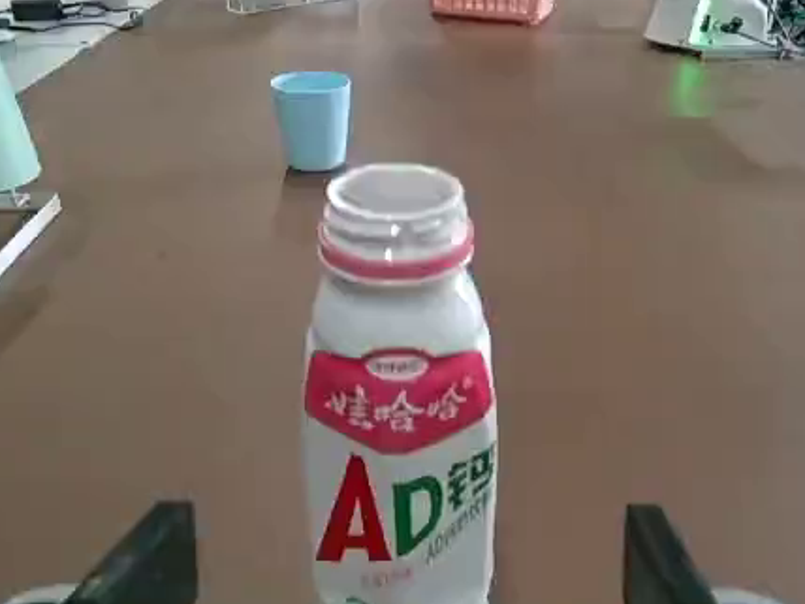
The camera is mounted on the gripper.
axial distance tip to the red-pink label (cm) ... 3.6
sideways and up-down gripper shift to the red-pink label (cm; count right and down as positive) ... [-0.7, -1.4]
